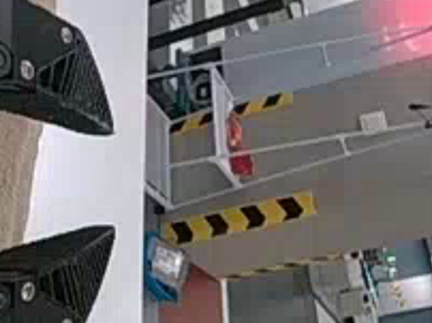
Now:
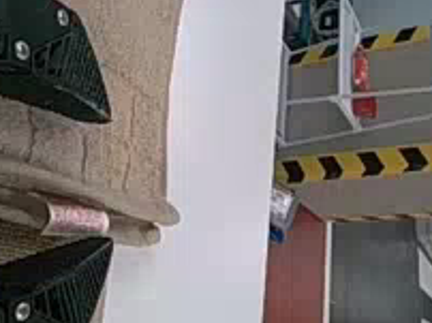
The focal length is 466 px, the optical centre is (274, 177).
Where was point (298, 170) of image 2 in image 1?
[186, 230]
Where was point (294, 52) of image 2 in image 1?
[174, 121]
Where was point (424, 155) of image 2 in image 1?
[299, 203]
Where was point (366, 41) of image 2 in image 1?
[239, 108]
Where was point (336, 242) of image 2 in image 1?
[233, 302]
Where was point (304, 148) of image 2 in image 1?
[191, 208]
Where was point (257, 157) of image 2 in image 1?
[129, 177]
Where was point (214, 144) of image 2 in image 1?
[94, 164]
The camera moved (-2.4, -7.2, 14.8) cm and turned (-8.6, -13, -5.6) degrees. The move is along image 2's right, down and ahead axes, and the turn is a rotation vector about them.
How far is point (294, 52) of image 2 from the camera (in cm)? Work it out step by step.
Same point in image 1: (174, 121)
Lens distortion: small
With the camera's turn undone = (174, 121) rotated by (8.6, 13, 5.6) degrees = (289, 45)
Shift in y = 45 - 52 = -7 px, too small to triangulate
Depth ≈ 245.4 cm
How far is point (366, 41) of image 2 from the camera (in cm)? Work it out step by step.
Same point in image 1: (239, 108)
Lens distortion: small
With the camera's turn undone = (239, 108) rotated by (8.6, 13, 5.6) degrees = (357, 35)
Shift in x = 357 - 366 = -9 px, too small to triangulate
Depth ≈ 229.7 cm
